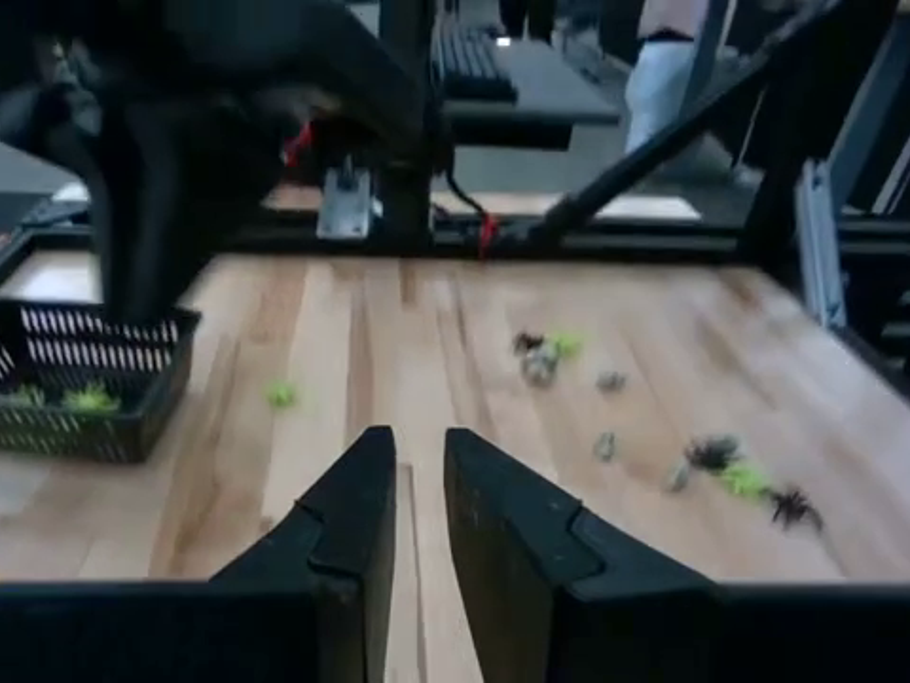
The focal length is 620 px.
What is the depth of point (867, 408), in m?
0.430
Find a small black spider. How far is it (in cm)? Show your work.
Location: (711, 454)
Endpoints: (685, 454), (738, 454)
Apparent span = 738 - 685 = 53 px
Physical span ≈ 3.5 cm
Depth = focal length · physical span / apparent span = 620 · 3.5 / 53 = 40.9 cm
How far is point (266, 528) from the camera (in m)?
0.337
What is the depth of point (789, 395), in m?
0.441
